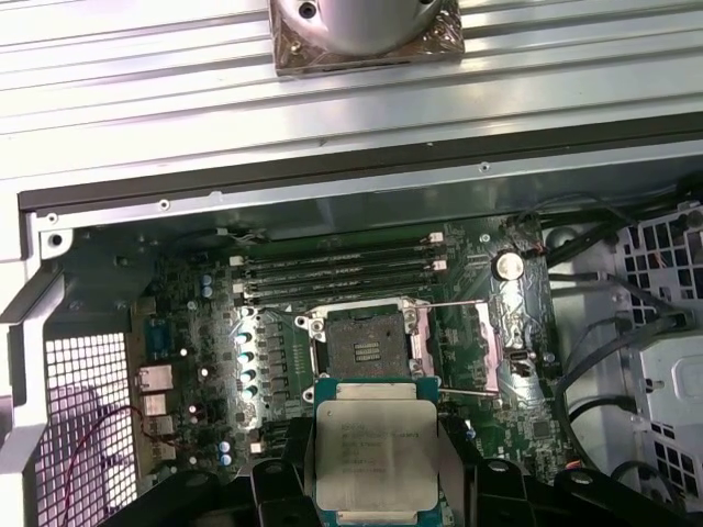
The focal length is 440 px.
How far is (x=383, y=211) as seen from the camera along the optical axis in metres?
0.283

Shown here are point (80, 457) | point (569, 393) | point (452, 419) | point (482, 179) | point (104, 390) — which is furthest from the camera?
point (569, 393)

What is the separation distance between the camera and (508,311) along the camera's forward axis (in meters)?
0.327

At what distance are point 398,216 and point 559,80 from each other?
7.48 inches

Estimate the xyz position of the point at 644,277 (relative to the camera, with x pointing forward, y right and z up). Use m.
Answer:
(0.313, 0.214, -0.006)

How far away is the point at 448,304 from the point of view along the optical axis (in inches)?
12.90

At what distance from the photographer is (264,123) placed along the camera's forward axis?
1.199 ft

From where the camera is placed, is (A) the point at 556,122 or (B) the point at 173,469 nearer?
(B) the point at 173,469

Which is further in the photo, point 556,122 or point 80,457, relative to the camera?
point 556,122

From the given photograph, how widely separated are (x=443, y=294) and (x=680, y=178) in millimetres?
170

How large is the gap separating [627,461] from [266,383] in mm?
267

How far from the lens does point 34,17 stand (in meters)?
0.368

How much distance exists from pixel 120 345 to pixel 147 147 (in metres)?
0.171

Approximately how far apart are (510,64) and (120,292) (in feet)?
1.135

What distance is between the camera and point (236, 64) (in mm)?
369

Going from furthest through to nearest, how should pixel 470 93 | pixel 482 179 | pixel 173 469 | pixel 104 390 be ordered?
pixel 470 93
pixel 173 469
pixel 104 390
pixel 482 179

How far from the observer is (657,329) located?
0.833 feet

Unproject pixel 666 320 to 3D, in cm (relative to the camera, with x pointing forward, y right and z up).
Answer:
(25.9, 19.0, -3.1)

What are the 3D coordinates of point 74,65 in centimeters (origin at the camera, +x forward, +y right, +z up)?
(36.5, -23.3, 17.2)

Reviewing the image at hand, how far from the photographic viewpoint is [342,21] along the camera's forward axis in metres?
0.328

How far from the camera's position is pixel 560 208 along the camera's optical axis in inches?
13.19

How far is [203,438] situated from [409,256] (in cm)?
20.4
